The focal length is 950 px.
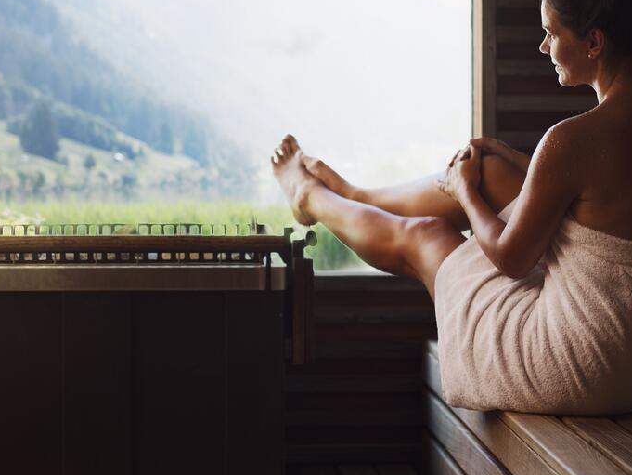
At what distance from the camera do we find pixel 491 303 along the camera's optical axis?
87.5 inches

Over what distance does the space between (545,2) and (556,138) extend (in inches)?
16.1

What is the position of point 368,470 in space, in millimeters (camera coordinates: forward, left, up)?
(2909, -158, -699)

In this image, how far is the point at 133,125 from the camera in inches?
127

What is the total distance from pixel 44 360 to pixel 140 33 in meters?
1.29

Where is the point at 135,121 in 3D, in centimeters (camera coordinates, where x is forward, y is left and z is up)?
(323, 62, 40)

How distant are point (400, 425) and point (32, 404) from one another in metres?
1.24

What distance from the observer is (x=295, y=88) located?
3.18m

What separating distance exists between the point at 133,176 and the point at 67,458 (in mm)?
1130

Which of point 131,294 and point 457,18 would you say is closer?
point 131,294

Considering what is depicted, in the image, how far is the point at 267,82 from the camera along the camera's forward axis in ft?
10.4

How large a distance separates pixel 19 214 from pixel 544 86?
176cm

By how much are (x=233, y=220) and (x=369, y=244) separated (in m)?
0.61

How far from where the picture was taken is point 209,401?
2374 millimetres

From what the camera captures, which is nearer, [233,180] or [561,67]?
[561,67]

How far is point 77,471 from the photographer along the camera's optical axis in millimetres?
2370

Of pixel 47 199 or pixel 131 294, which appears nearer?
pixel 131 294

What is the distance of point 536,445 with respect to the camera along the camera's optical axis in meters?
1.92

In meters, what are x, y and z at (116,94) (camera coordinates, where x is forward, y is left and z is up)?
(3.21, 0.68, 0.49)

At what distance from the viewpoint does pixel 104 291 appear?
2.33 metres

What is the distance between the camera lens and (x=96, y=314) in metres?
2.34
